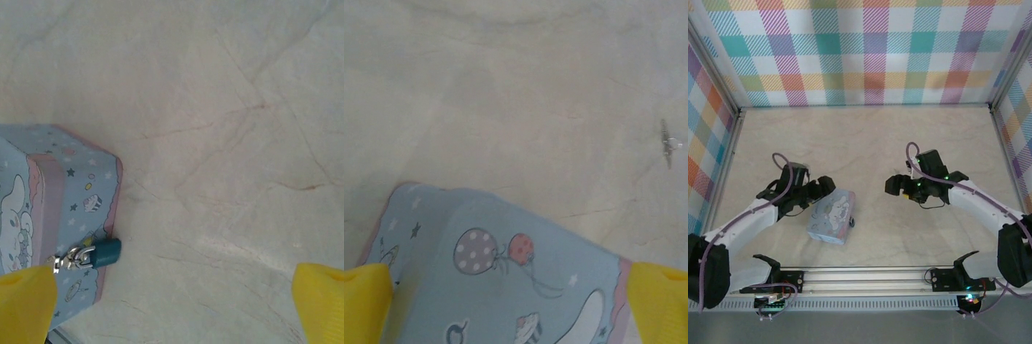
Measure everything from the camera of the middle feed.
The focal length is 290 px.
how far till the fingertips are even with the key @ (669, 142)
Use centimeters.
24.5 centimeters

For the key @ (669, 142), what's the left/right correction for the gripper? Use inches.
right 7.5 inches

